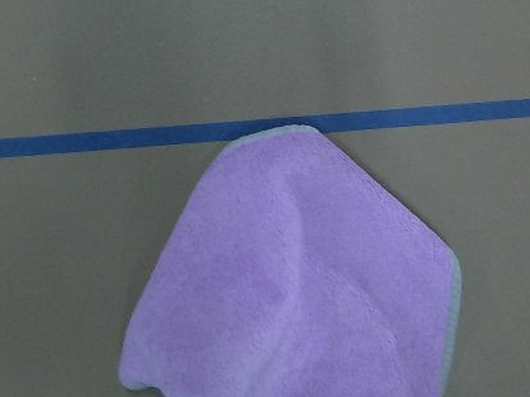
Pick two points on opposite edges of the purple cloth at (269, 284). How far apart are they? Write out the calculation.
Actual size: about 16.9 cm
Endpoints: (171, 234), (445, 375)
Size in the image = sqrt((445 - 171)^2 + (375 - 234)^2) = 308 px
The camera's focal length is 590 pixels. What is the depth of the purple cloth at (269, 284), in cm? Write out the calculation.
Distance from the camera = focal length * actual size / size in the image = 590 * 16.9 / 308 = 32.4 cm
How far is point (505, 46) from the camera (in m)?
0.325
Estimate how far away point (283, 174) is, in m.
0.300
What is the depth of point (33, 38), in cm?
31.4
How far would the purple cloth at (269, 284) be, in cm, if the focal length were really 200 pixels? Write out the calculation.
Distance from the camera = focal length * actual size / size in the image = 200 * 16.9 / 308 = 11.0 cm
